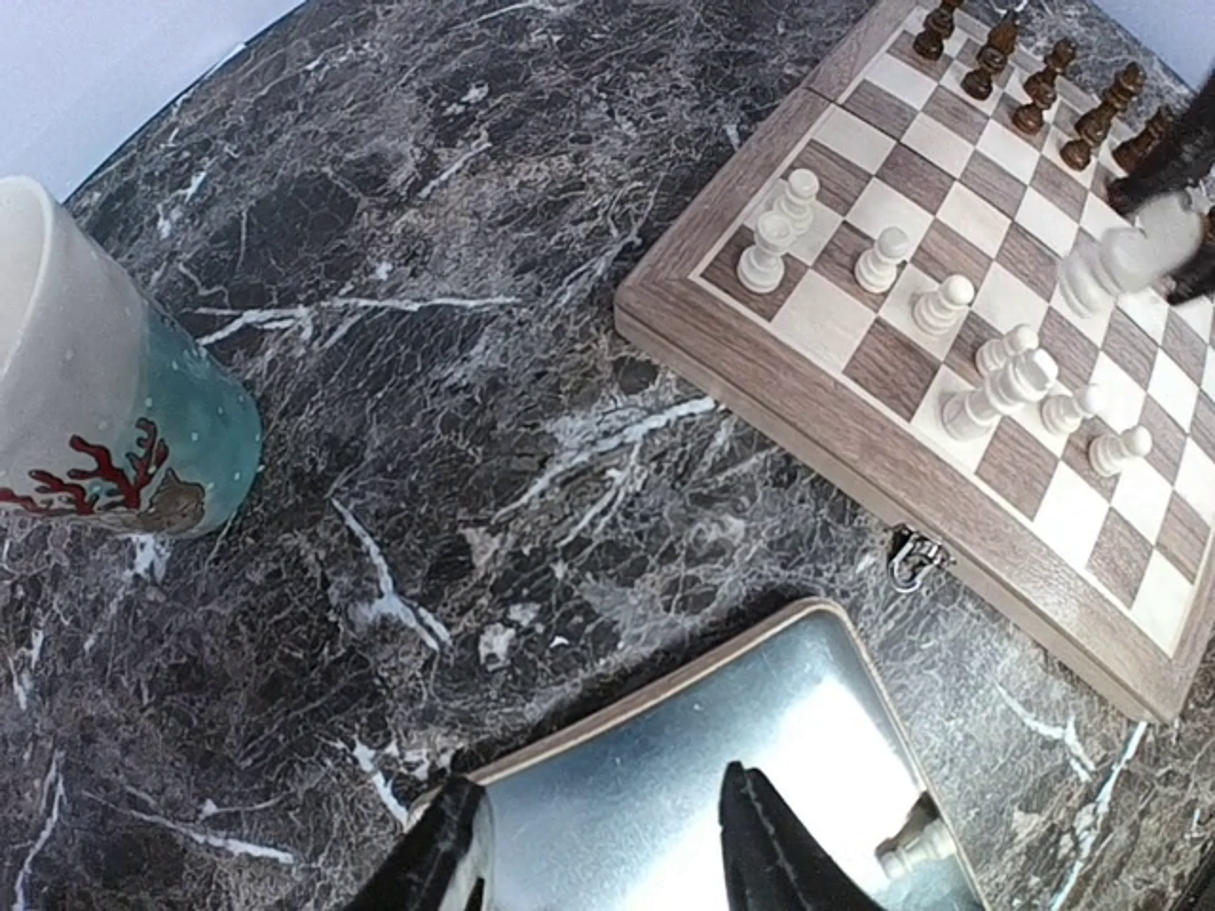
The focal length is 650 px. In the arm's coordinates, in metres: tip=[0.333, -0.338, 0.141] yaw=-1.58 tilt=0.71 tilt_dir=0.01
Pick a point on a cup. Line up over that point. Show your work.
Cup: pixel (128, 431)
Where the gripper would land: (610, 718)
Gap right in the image ≈ -0.137 m
Gap up in the image ≈ 0.080 m
Image right, in the arm's axes = (cos(yaw), sin(yaw)) = (cos(-1.58), sin(-1.58)) = (-0.009, -1.000)
Image up, in the arm's axes = (-sin(yaw), cos(yaw)) = (1.000, -0.009)
Move = gap right × image right + gap up × image up = -0.137 × (-0.009, -1.000) + 0.080 × (1.000, -0.009) = (0.081, 0.136) m
Goal = tip + move = (0.333, -0.338) + (0.081, 0.136) = (0.414, -0.202) m
Length of the move = √(0.081² + 0.136²) = 0.158 m
Already lined up (within 0.02 m)? 0.158 ≥ 0.02, so no
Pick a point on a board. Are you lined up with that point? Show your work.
Board: pixel (1094, 560)
Where the gripper would land: (610, 718)
Gap right in the image ≈ 0.186 m
Gap up in the image ≈ 0.041 m
Image right, in the arm's axes = (cos(yaw), sin(yaw)) = (cos(-1.58), sin(-1.58)) = (-0.009, -1.000)
Image up, in the arm's axes = (-sin(yaw), cos(yaw)) = (1.000, -0.009)
Move = gap right × image right + gap up × image up = 0.186 × (-0.009, -1.000) + 0.041 × (1.000, -0.009) = (0.039, -0.186) m
Goal = tip + move = (0.333, -0.338) + (0.039, -0.186) = (0.372, -0.524) m
Length of the move = √(0.039² + (-0.186)²) = 0.190 m
Lined up (within 0.02 m)? 0.190 ≥ 0.02, so no
